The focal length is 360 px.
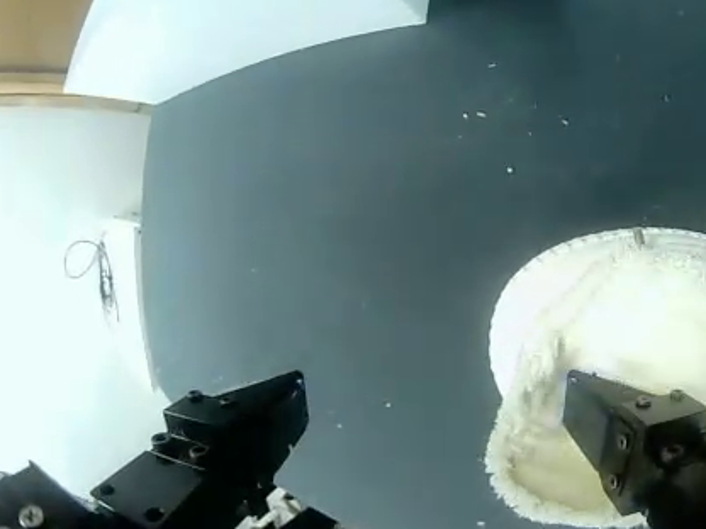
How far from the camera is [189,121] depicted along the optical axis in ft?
1.061

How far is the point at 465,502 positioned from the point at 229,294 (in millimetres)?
240

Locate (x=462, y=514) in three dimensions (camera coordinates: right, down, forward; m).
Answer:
(0.063, 0.171, 0.191)

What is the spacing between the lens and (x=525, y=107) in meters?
0.146

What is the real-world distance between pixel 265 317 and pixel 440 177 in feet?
0.553

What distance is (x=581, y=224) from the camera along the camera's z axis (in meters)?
0.137

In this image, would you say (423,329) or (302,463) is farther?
(302,463)

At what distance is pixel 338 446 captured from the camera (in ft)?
0.798

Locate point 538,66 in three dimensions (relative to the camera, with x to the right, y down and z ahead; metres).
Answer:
(0.086, -0.099, 0.139)

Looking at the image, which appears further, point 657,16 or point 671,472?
point 657,16

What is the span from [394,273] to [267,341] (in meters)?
0.130

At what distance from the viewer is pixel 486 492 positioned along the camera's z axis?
0.587 feet

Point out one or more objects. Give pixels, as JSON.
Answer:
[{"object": "fleece collar", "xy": [644, 336]}]

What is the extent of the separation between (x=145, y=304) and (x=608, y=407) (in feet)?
1.674

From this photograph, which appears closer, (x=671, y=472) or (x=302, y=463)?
(x=671, y=472)

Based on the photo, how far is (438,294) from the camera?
18.3 cm

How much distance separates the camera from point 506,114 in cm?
15.2

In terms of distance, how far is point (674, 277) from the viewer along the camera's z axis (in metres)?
0.086
